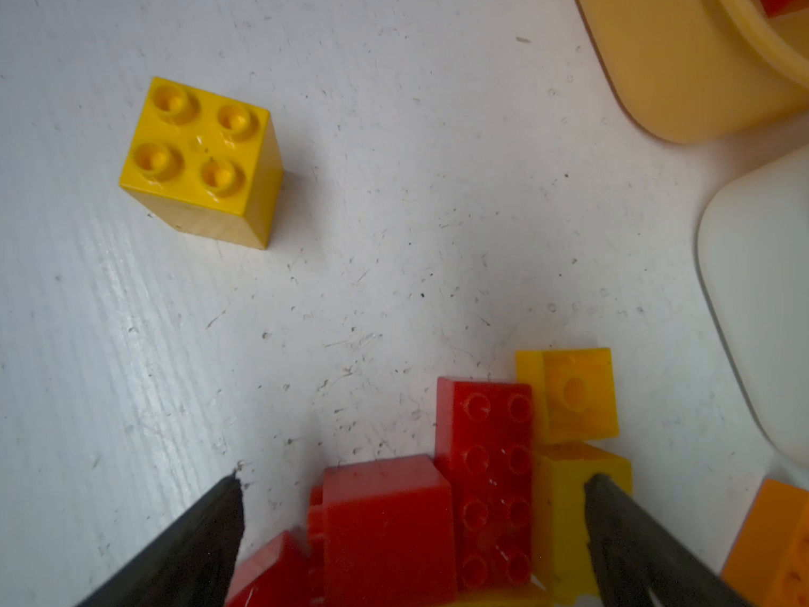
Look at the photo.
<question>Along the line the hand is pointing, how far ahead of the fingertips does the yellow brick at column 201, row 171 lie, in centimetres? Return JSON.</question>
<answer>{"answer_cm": 3.5}</answer>
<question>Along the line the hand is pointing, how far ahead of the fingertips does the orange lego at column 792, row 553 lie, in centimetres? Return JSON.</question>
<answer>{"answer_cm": 2.8}</answer>
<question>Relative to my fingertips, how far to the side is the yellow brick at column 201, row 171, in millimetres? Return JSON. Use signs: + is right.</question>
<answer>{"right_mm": -57}</answer>
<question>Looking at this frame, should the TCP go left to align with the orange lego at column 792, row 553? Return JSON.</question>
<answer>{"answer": false}</answer>
